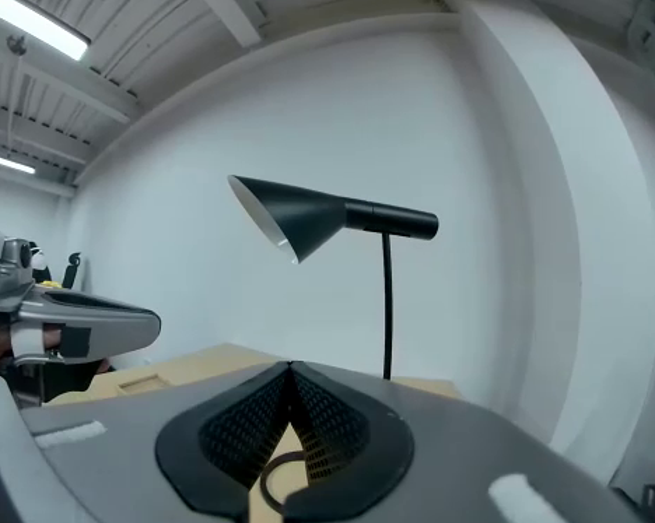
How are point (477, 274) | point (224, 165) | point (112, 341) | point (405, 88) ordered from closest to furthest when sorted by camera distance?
point (112, 341) → point (477, 274) → point (405, 88) → point (224, 165)

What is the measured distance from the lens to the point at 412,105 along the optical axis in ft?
2.81

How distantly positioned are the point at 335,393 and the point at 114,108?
3.18m

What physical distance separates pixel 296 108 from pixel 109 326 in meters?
1.28

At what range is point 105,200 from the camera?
1.58 meters

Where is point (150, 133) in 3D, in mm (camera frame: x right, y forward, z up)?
(-1682, 1425, 1289)

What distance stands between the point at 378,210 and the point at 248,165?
1.00 metres

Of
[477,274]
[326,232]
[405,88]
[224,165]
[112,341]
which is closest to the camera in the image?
[112,341]

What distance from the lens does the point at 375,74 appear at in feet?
3.02

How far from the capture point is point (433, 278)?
0.76 m

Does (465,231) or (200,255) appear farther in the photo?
(200,255)

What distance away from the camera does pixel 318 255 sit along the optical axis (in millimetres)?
880

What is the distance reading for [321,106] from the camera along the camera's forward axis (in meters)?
0.97

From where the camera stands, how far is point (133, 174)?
1422 millimetres

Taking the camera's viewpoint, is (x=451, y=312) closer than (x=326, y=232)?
No

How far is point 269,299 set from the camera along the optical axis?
0.91 meters

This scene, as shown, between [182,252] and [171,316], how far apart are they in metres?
0.42

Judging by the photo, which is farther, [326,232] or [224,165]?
[224,165]

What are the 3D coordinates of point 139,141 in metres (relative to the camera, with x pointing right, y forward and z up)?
(-1.906, 1.481, 1.282)

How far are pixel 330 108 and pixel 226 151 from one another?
66.7cm

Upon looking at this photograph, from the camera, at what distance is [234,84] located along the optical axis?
117.3cm

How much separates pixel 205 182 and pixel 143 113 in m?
1.71

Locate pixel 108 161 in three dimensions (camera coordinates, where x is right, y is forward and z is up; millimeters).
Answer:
(-2825, 1714, 1363)
